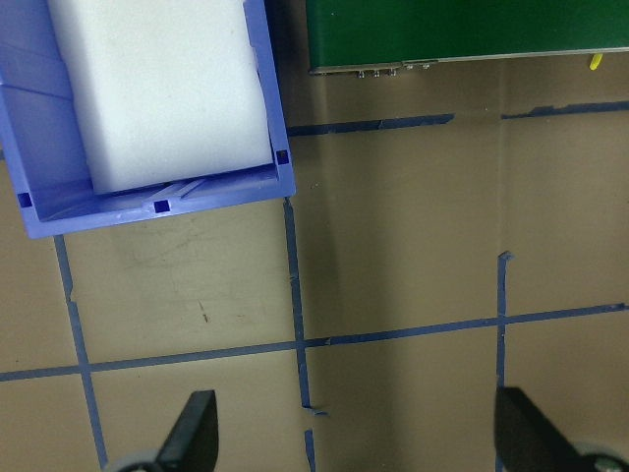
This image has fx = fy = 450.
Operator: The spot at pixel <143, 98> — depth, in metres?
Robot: 0.421 metres
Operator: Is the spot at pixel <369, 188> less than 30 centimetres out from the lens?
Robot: Nope
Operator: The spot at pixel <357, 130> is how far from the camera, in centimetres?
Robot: 47.8 centimetres
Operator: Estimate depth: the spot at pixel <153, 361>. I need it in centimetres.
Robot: 51.8 centimetres
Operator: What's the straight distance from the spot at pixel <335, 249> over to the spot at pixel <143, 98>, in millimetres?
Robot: 244 millimetres
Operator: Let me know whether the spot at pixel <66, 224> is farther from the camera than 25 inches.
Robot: Nope
